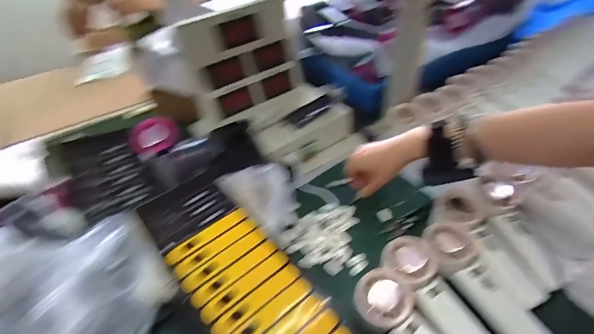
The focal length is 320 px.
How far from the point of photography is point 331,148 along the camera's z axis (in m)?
0.580

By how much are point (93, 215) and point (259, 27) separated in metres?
0.396

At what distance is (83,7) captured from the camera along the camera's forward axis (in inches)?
42.34

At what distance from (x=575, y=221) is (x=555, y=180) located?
0.060 m

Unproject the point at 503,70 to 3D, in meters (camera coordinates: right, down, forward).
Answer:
(0.458, -0.215, 0.708)

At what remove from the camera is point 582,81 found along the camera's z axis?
2.328 ft

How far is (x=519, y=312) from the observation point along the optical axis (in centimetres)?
34.6

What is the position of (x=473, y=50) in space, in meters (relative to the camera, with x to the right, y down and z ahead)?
(0.393, -0.260, 0.712)

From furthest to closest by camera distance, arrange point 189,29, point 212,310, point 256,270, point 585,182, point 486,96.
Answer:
point 486,96, point 189,29, point 585,182, point 256,270, point 212,310

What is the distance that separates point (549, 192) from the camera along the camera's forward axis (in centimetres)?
45.2

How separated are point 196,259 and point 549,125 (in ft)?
1.365

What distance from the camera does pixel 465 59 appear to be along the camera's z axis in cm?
68.5

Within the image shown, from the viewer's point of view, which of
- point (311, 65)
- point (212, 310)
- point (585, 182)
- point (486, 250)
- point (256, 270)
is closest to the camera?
point (212, 310)

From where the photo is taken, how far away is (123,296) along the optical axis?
0.365 meters

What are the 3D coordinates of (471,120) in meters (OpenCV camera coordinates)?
(0.215, -0.058, 0.394)

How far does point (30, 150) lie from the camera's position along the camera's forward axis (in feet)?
2.064

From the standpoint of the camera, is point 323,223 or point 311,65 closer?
point 323,223

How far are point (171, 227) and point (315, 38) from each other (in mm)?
495

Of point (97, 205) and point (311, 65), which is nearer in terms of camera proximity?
point (97, 205)

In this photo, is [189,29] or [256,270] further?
[189,29]

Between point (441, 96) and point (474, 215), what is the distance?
28.5cm

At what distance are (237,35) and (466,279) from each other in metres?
0.500

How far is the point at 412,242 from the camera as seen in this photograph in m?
0.390
